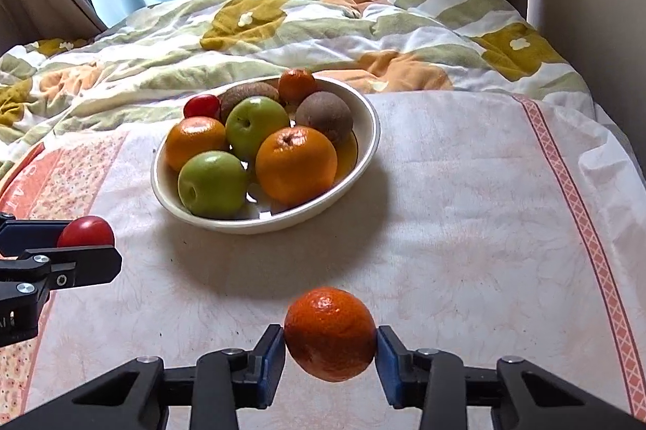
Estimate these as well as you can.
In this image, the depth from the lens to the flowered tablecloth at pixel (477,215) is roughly 11.3 inches.
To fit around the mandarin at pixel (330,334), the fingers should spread 1.3 inches.
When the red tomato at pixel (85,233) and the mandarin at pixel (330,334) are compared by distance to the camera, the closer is the mandarin.
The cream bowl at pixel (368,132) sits 12.5 inches from the camera.
